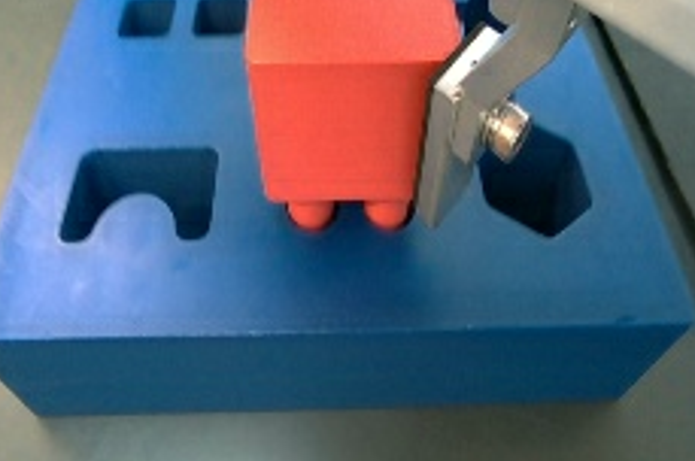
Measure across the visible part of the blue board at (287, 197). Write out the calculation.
Actual span: about 23.2 cm
Endpoints: (41, 109), (675, 338)
Span in pixels = sqrt((675 - 41)^2 + (338 - 109)^2) = 674 px
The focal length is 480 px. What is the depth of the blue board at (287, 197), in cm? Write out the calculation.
Depth = focal length * actual span / span in pixels = 480 * 23.2 / 674 = 16.5 cm
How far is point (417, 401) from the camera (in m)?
0.178
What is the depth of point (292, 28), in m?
0.119
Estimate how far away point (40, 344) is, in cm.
14.0
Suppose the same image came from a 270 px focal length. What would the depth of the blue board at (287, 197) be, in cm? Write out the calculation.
Depth = focal length * actual span / span in pixels = 270 * 23.2 / 674 = 9.3 cm
